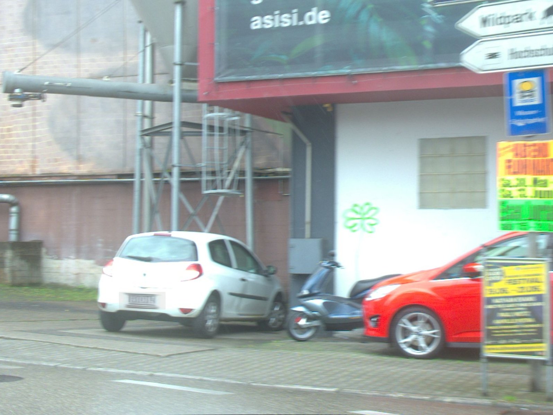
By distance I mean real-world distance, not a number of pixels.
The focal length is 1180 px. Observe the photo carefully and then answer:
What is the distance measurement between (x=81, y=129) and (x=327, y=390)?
57.3 feet

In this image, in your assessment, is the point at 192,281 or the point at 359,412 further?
the point at 192,281

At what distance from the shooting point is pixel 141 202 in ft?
88.3

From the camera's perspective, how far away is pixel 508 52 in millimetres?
11419

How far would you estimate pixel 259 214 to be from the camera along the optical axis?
24.5m

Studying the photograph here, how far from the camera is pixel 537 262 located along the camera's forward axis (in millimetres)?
10856

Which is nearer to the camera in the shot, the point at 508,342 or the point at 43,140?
the point at 508,342

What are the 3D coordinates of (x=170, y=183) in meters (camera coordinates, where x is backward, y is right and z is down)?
(-26.50, -2.37, -0.53)

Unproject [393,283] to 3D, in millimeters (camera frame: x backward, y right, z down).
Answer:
(-14525, 1432, 922)

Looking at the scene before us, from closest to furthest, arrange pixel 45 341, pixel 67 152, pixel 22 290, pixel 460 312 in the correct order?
pixel 460 312 < pixel 45 341 < pixel 22 290 < pixel 67 152

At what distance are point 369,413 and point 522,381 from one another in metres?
2.88

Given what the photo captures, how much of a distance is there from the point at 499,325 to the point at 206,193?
1563 cm

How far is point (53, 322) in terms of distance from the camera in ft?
60.6

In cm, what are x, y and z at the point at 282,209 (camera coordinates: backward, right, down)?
(-2537, 13, 3)

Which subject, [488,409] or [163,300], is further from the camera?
[163,300]

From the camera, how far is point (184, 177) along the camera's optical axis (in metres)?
22.5

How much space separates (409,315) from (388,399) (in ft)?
11.4

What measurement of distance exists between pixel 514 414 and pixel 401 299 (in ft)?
13.4

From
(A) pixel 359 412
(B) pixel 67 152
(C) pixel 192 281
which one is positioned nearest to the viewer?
(A) pixel 359 412

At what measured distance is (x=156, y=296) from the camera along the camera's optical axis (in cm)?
1644

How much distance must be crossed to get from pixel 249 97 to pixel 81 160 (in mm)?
12161

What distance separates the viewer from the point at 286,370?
1287 cm

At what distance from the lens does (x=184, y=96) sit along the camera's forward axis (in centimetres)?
2267
